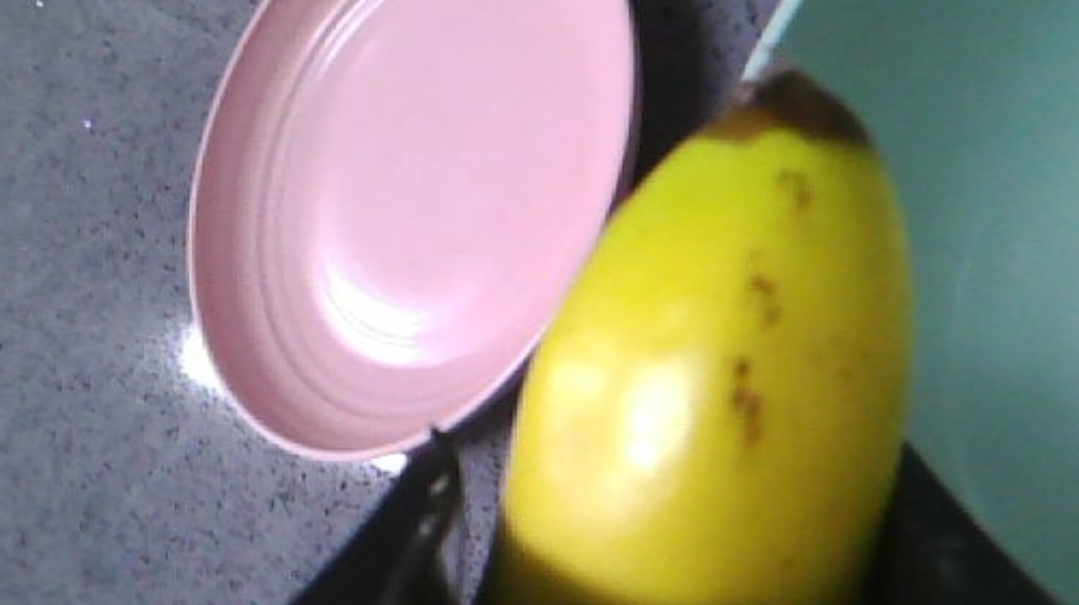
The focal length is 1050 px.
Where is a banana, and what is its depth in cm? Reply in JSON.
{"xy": [705, 446], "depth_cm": 8.2}
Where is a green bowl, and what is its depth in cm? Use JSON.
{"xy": [1054, 5], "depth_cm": 19.7}
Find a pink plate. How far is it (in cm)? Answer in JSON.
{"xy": [418, 136], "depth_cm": 36.7}
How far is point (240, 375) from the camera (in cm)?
36.4
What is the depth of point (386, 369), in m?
0.346
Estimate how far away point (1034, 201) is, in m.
0.215
